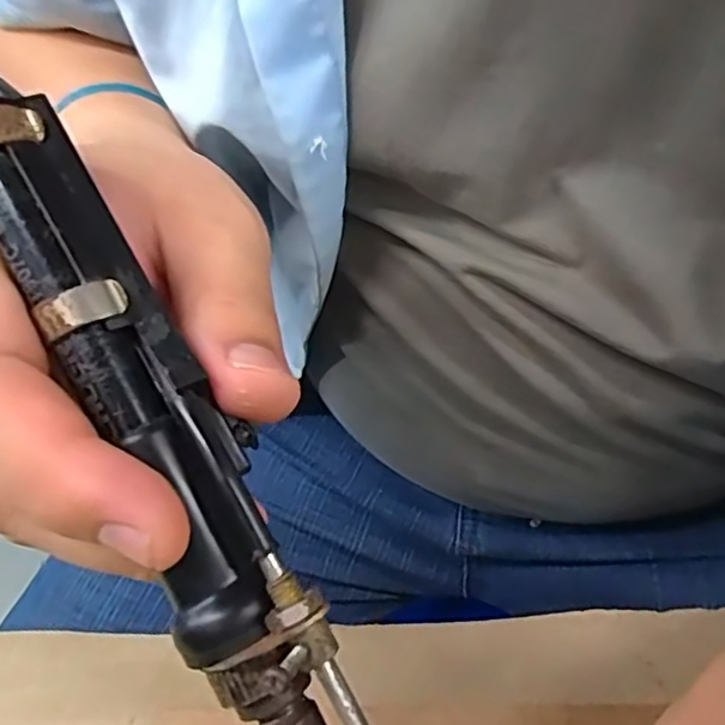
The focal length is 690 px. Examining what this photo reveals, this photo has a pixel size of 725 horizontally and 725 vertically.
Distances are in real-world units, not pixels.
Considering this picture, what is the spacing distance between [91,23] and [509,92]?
0.20 meters

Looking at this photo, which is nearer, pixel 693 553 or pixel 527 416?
pixel 527 416

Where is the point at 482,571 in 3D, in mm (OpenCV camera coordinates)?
(73, 125, 405)

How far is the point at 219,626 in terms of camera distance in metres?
0.14

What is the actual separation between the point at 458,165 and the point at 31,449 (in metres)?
0.16

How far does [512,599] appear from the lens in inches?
16.11

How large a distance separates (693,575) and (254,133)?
1.020 feet

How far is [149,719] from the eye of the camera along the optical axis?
18.5 centimetres

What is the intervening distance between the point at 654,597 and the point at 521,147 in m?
0.27

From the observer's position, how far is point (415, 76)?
21.2 cm

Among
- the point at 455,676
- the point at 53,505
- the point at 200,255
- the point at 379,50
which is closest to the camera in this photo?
the point at 53,505

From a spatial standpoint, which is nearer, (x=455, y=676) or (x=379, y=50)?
(x=455, y=676)

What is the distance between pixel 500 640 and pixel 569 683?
0.076 ft

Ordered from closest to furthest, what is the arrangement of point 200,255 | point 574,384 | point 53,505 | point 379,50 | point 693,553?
point 53,505, point 200,255, point 379,50, point 574,384, point 693,553

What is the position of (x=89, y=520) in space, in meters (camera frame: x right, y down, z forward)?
(-0.046, 0.027, 0.126)

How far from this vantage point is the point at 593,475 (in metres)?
0.32

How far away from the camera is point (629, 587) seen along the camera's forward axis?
36.9cm

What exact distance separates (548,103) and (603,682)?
0.17 meters

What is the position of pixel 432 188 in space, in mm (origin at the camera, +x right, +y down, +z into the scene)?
(26, -62, 247)

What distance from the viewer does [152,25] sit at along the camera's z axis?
0.837 feet

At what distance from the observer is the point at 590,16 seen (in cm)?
18.9

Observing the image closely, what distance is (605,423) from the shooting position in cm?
28.4

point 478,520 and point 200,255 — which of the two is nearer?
point 200,255
